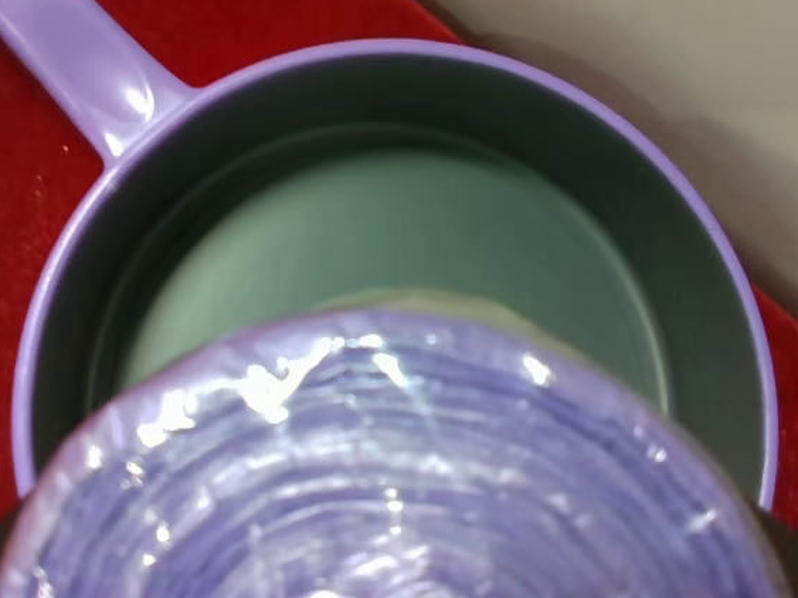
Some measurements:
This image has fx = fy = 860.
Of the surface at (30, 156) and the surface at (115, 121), the surface at (115, 121) is higher.
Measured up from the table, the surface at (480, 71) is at 3cm.
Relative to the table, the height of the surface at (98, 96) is 4cm.
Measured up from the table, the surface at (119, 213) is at 3cm.
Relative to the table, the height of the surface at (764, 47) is 5cm.
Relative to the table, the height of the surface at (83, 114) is 3cm.
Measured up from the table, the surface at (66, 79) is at 4cm.
